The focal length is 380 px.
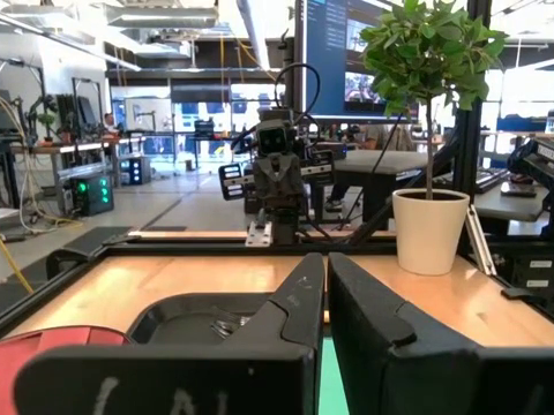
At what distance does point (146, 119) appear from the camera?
217.84 inches

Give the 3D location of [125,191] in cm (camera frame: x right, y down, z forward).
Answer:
(-212.0, -21.7, 528.6)

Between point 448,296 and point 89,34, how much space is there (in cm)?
587.4

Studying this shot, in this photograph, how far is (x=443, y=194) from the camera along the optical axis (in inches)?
27.53

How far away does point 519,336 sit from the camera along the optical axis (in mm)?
465

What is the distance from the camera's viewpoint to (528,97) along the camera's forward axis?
5047 millimetres

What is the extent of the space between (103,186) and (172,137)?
162.1cm

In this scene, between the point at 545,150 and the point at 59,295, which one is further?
the point at 545,150

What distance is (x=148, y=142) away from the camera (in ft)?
18.68

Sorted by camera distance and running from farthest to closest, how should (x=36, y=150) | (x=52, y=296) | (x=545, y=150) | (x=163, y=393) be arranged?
(x=36, y=150), (x=545, y=150), (x=52, y=296), (x=163, y=393)

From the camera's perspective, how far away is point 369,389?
6.8 cm

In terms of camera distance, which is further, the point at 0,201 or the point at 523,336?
the point at 0,201

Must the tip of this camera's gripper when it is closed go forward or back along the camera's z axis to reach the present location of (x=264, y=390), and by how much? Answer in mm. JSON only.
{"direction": "back", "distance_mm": 73}

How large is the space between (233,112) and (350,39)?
466.1cm

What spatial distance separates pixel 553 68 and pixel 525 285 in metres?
5.63

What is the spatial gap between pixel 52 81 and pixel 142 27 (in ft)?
4.55

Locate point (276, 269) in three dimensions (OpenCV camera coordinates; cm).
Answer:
(-0.1, 11.4, 69.0)

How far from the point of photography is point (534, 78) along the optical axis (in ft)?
16.36

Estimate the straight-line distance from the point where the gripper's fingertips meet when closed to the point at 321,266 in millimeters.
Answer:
15

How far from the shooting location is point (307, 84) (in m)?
1.08

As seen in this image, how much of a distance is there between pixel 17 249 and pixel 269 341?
147.84 inches

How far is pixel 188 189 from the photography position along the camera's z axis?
5.42 meters

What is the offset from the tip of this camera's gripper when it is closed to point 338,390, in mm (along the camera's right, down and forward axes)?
(48, 161, 257)

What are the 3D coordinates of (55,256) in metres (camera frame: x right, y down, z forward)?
(-0.398, 0.089, 0.681)

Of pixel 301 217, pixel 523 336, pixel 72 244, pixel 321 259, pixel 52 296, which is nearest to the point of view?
pixel 321 259

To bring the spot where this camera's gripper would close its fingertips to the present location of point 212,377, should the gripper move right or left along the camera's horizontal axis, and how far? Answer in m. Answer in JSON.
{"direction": "left", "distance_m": 0.019}

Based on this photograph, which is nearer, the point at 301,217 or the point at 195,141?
the point at 301,217
